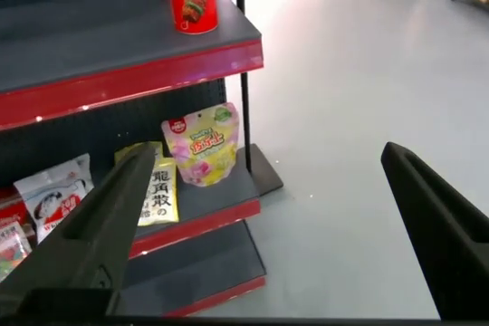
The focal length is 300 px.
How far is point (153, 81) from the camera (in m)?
0.41
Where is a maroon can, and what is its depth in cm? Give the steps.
Pixel: (195, 14)
Edges: (173, 17), (216, 17)
Size in the image = 216 - 173 = 43 px
Real size ~ 6.3 cm
Distance = focal length * real size / size in the image = 300 * 6.3 / 43 = 44.0 cm
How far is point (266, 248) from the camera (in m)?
1.29
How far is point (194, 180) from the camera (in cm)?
78.1
